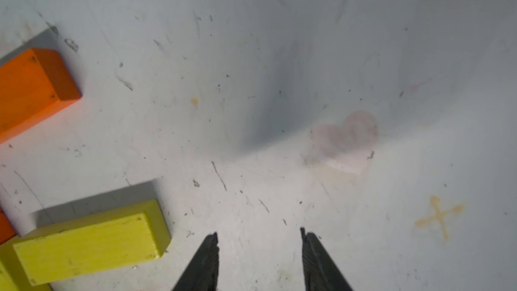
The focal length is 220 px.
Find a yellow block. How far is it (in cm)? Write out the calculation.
Position in the image: (118, 237)
Edge pixels: (21, 262), (166, 226)
Size in pixels = √((166 − 21)² + (262 − 226)²) = 149 px
True size ≈ 9.1 cm
Depth = focal length × true size / size in pixels = 220 × 9.1 / 149 = 13.4 cm
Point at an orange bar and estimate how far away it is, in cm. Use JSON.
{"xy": [28, 89], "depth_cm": 11.7}
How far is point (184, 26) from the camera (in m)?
0.120
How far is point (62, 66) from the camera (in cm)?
12.5
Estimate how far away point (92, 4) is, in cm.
12.2
